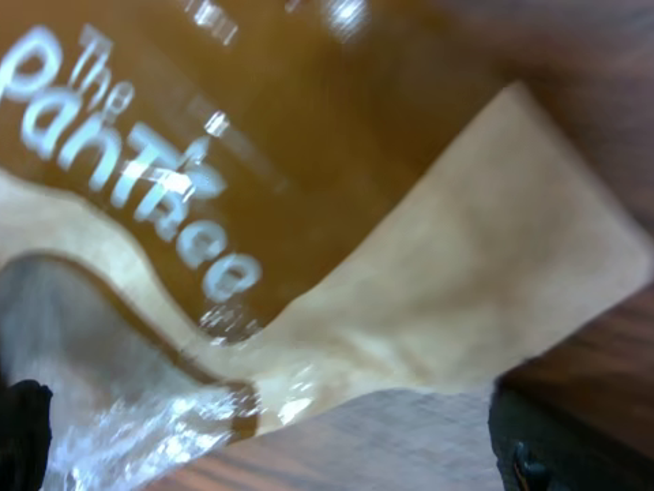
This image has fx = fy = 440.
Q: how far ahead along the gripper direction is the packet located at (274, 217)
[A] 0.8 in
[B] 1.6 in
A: [A]
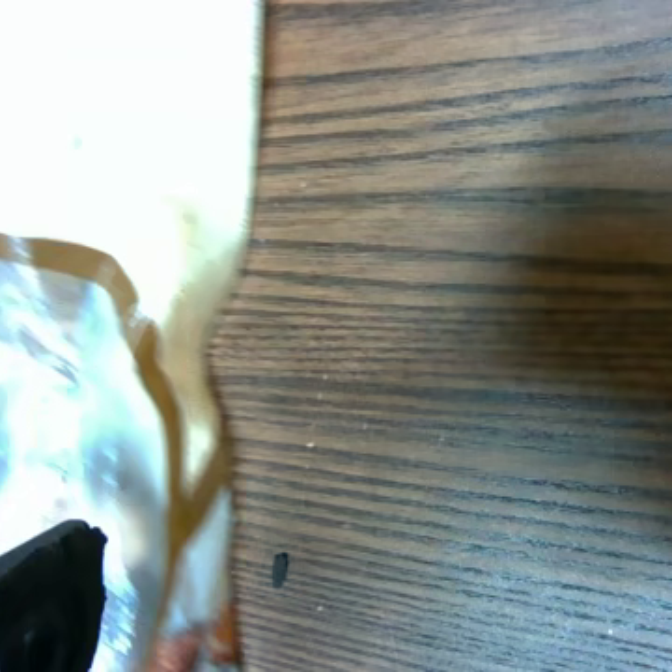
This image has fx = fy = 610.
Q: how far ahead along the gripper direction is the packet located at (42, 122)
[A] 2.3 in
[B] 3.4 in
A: [A]
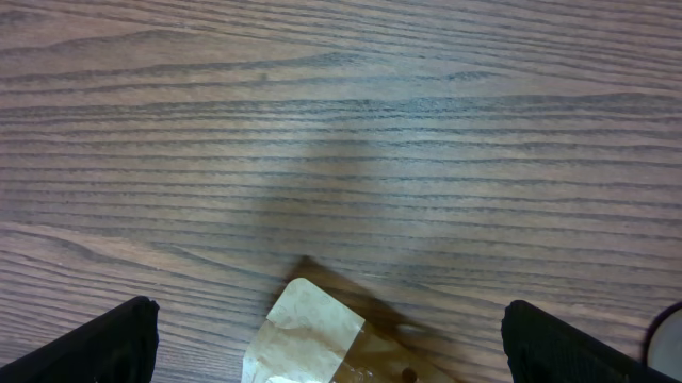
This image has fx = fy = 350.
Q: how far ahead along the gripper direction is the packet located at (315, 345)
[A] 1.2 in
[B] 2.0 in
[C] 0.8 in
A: [B]
